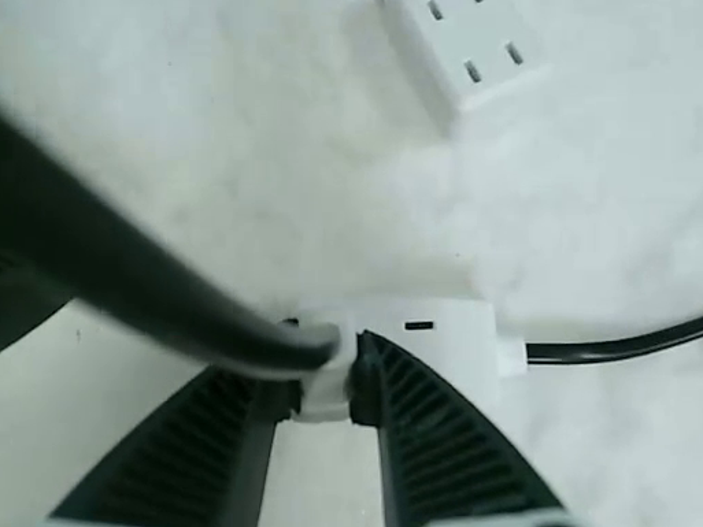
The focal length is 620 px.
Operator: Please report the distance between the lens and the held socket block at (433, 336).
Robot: Approximately 14.7 cm.
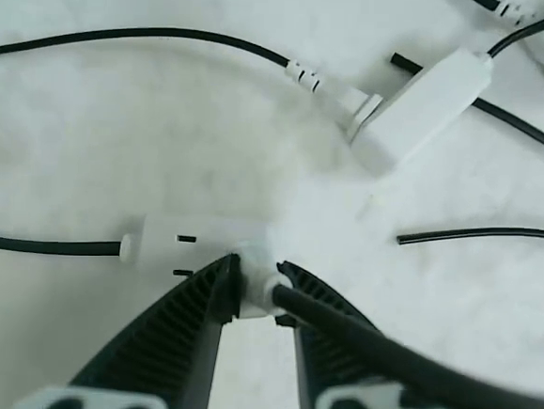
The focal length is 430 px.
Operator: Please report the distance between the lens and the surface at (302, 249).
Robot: Approximately 17.3 cm.
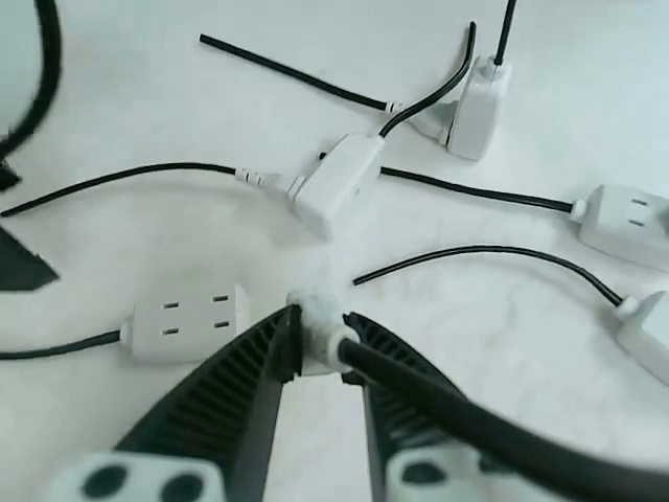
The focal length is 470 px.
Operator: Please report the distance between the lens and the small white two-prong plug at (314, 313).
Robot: Approximately 12.7 cm.
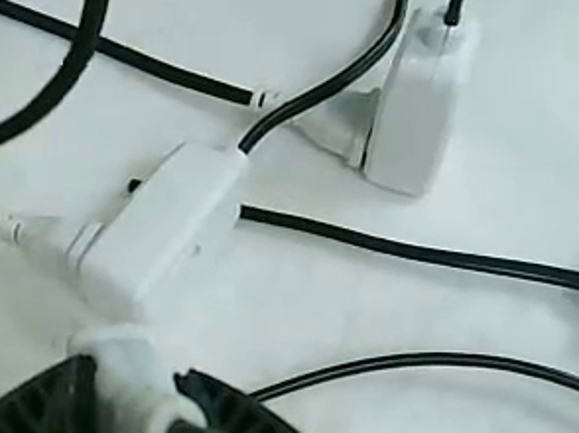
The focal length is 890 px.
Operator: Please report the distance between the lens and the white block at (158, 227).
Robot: Approximately 22.7 cm.
